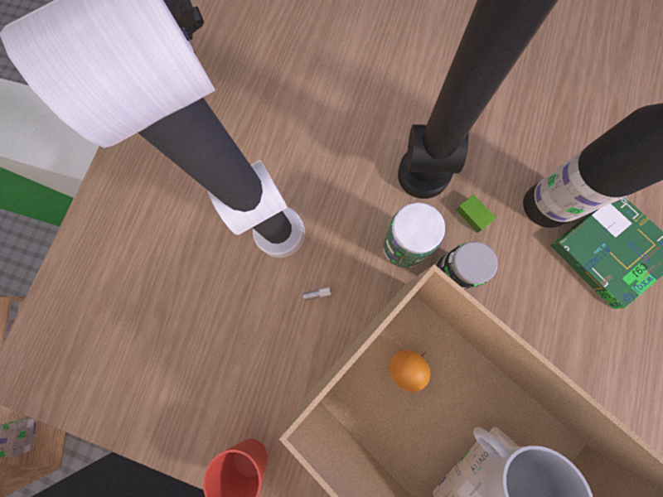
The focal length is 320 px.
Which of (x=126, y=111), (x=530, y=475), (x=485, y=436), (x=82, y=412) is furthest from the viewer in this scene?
(x=82, y=412)

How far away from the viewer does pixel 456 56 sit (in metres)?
0.33

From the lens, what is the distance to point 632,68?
2.129 ft

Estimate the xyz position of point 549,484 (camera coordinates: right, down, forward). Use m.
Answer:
(0.276, 0.300, 0.413)

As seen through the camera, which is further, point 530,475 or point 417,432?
point 417,432

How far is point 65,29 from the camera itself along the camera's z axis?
16.0cm

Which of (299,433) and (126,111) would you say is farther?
(299,433)

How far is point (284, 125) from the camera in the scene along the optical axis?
0.68 metres

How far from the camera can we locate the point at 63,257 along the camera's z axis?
0.66 m

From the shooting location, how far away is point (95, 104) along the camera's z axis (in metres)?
0.18

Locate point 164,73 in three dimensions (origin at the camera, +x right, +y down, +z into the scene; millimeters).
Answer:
(-92, -97, 179)

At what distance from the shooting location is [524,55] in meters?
0.67

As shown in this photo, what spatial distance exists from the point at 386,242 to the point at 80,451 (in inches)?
57.42

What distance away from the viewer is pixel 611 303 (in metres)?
0.55

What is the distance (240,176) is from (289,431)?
279mm

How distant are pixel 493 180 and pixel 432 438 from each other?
1.560 feet

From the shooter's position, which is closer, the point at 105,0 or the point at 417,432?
the point at 105,0

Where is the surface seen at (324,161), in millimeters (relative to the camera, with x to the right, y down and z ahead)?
(-14, -177, 656)

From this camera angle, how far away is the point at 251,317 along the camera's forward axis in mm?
602

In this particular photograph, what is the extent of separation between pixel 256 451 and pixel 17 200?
1.30m

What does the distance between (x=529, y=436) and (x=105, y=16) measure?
0.70 meters

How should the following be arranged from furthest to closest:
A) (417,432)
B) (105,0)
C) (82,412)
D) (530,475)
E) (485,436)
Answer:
(82,412) → (417,432) → (530,475) → (485,436) → (105,0)

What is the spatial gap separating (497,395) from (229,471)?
460 mm
